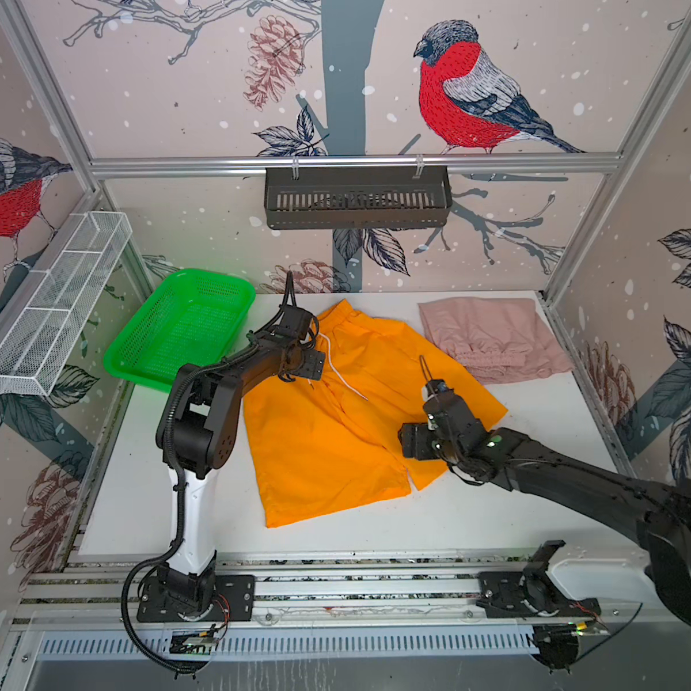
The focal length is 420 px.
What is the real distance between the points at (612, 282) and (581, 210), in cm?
20.6
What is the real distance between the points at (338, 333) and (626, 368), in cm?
67.8
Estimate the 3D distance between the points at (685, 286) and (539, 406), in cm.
38.3
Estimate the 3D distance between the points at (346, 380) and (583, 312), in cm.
66.4
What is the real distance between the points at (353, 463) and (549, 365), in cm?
54.9
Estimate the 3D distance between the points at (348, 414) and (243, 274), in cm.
52.3
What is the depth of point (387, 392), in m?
1.012
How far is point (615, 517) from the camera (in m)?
0.473
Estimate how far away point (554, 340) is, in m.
1.130
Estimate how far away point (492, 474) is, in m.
0.606
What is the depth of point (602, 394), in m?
1.046
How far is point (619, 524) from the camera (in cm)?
47.2
